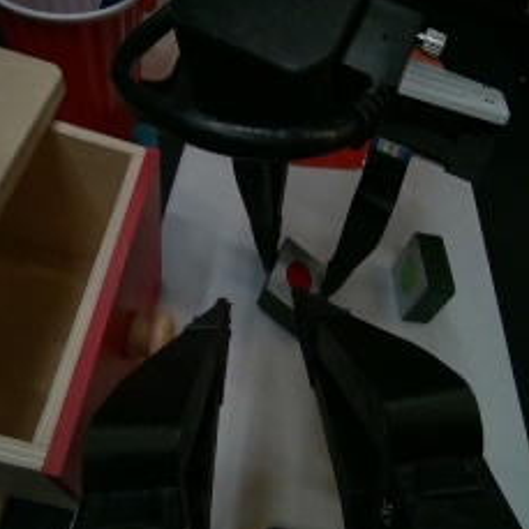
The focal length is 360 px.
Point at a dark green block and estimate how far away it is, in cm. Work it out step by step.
Pixel: (426, 280)
Edges: (396, 281), (451, 274)
Apparent size = √((451 − 396)² + (281 − 274)²) = 55 px
Actual size ≈ 3.8 cm
Distance from the camera = focal length × actual size ÷ apparent size = 360 × 3.8 ÷ 55 = 24.9 cm
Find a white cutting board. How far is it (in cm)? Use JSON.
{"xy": [202, 234], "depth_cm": 26.9}
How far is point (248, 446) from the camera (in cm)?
21.0
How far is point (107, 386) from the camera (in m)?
0.145
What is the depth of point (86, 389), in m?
0.121
